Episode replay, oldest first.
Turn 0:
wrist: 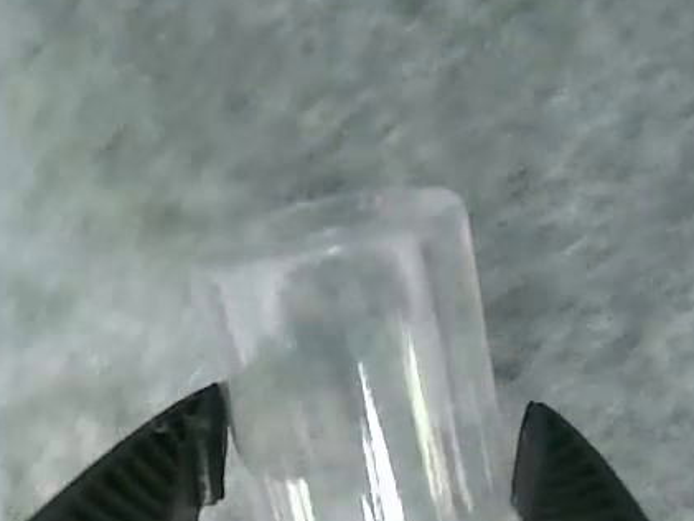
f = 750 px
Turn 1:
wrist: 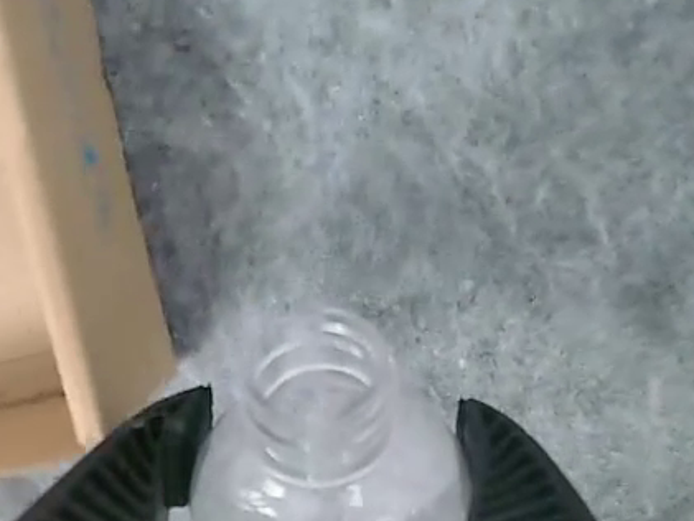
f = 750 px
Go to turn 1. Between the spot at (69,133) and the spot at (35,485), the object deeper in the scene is the spot at (35,485).
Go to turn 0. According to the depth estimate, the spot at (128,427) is 15.6 centimetres from the camera.
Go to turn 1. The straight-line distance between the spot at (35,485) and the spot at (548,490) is 12.8 centimetres.
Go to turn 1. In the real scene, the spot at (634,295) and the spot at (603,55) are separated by 5.3 centimetres, point to point.
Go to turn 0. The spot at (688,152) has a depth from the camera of 11.9 centimetres.
